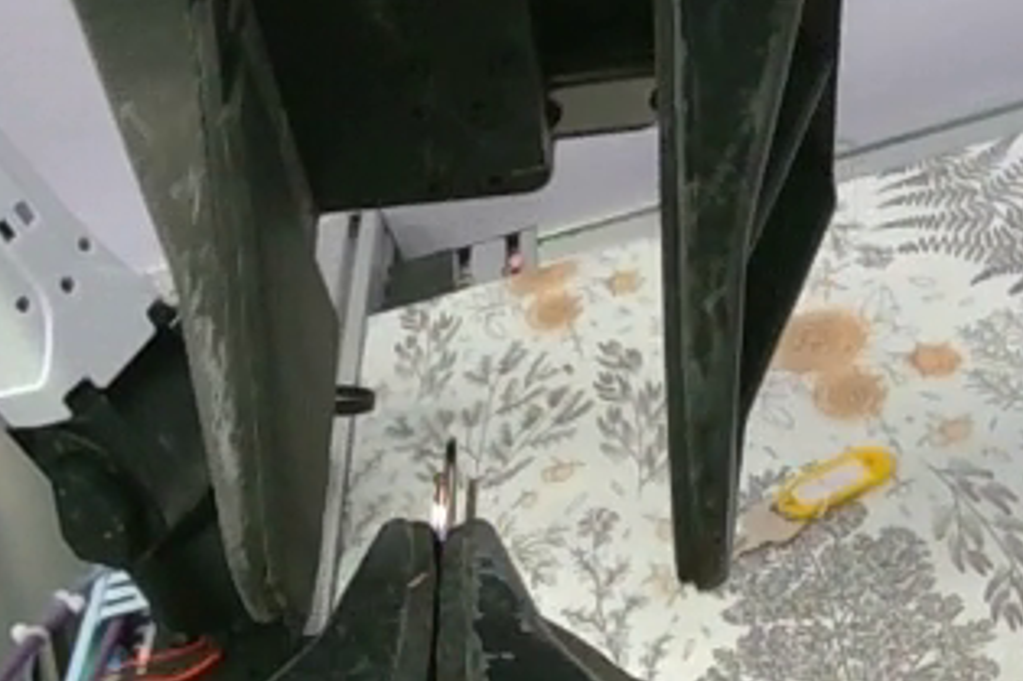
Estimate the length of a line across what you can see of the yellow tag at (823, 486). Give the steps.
Real size ≈ 5.2 cm
Endpoints: (777, 510), (891, 453)
Apparent size = √((891 − 777)² + (510 − 453)²) = 127 px
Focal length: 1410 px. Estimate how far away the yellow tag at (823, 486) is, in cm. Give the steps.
Depth = focal length × real size ÷ apparent size = 1410 × 5.2 ÷ 127 = 57.7 cm
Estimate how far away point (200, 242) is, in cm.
17.2
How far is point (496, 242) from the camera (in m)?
0.802
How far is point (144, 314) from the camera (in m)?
0.540
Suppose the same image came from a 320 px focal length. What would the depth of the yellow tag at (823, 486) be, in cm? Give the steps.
Depth = focal length × real size ÷ apparent size = 320 × 5.2 ÷ 127 = 13.1 cm
